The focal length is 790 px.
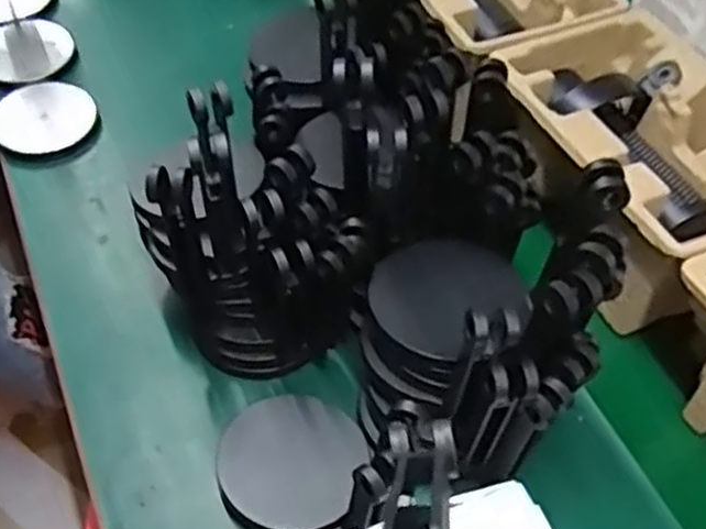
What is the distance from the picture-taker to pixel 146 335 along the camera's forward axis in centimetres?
59.4

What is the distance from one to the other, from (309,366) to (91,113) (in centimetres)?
34.1

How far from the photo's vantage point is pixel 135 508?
19.37 inches

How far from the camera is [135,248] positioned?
653 millimetres

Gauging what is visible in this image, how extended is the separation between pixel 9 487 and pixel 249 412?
0.861 metres

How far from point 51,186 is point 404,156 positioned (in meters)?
0.344

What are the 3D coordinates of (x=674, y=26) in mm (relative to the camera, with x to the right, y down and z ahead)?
(251, -184, 712)

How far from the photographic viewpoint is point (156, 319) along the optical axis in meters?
0.608

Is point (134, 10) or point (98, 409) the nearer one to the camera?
point (98, 409)

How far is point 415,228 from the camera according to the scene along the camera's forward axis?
1.798ft

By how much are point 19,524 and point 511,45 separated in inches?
40.46

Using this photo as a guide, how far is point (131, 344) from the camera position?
1.924ft

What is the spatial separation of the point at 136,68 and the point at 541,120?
1.449ft

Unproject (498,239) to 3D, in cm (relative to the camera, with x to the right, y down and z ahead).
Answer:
(9.5, -1.4, 56.1)

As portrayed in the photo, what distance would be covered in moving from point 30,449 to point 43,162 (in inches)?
28.46

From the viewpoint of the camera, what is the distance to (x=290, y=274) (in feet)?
1.598

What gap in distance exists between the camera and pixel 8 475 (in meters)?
1.196

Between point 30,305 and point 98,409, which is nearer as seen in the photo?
point 98,409

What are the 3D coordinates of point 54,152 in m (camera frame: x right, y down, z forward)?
(-0.273, -0.101, 0.708)

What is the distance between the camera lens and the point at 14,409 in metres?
1.204
